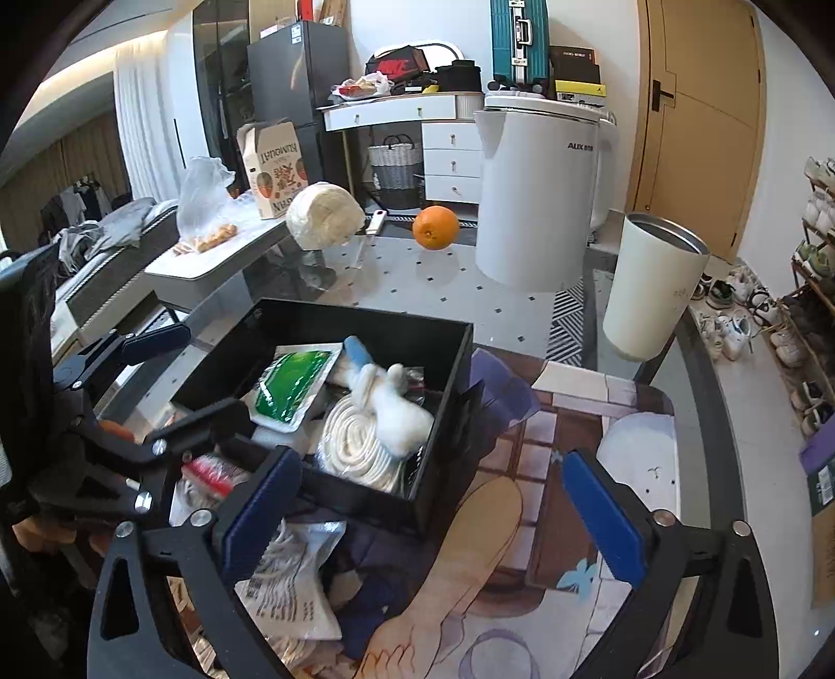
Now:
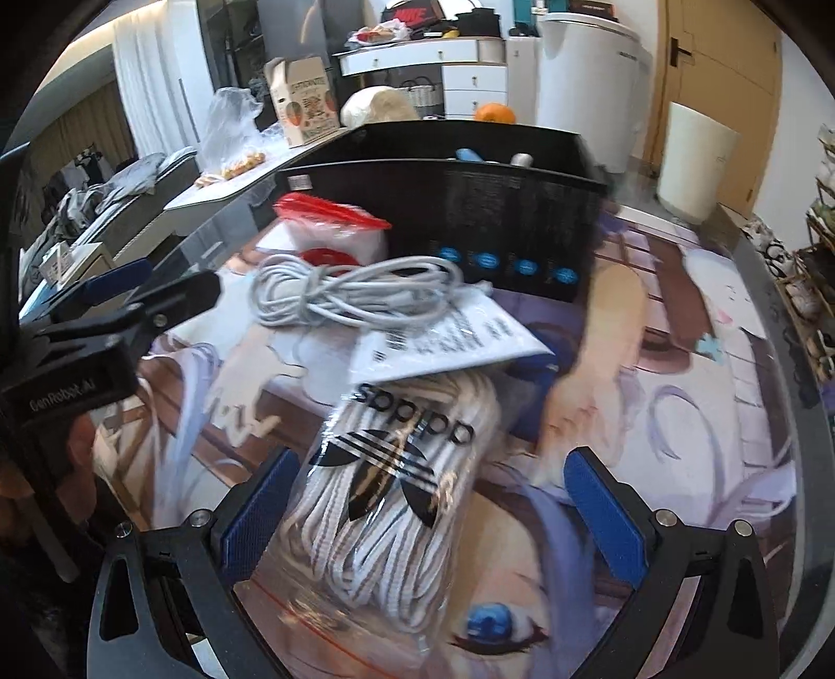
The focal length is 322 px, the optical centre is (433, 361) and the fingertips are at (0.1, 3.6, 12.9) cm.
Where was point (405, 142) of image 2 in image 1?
[299, 324]
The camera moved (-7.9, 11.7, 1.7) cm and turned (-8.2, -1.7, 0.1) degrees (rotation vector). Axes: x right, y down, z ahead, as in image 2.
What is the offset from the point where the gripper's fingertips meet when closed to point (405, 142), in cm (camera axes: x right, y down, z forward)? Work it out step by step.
Same point in image 1: (299, 324)
Lens distortion: too large to triangulate
Estimated depth ≈ 22.0 cm
Right of the camera ≈ -2.3 cm
Down from the camera ≈ -18.1 cm
From the fingertips = (right, down, depth) - fingertips = (-2.3, -18.1, 22.0) - (0.1, 3.6, 12.9) = (-2.4, -21.7, 9.1) cm
If I closed now, would that point be between the fingertips? no
